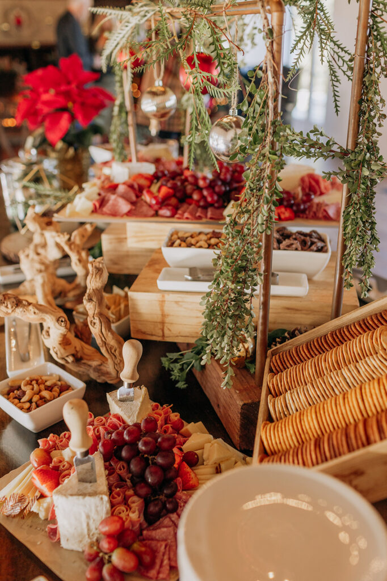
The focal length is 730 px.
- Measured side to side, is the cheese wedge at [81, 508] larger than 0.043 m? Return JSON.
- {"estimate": true}
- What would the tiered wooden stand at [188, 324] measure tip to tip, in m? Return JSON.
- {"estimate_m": 0.400}
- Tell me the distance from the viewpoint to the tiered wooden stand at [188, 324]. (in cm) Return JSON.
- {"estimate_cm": 130.2}
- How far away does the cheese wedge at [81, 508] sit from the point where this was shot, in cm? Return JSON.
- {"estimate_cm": 93.3}
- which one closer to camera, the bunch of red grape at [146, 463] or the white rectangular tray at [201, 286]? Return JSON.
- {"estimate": "bunch of red grape"}
